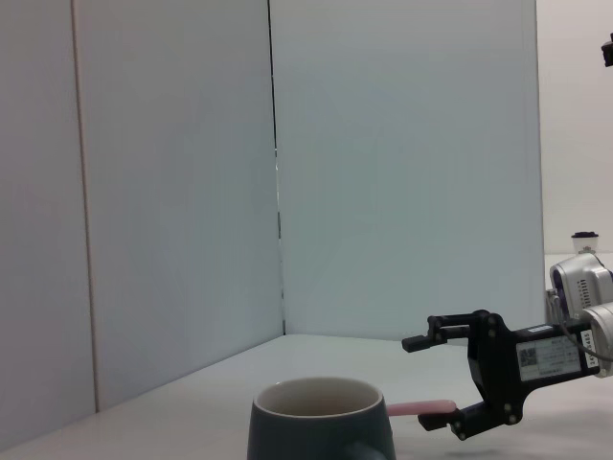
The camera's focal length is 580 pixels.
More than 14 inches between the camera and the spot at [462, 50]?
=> yes
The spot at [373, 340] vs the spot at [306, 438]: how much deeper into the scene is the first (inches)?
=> 22.8 inches
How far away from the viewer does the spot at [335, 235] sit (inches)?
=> 36.0 inches
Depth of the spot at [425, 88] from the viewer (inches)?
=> 32.6 inches
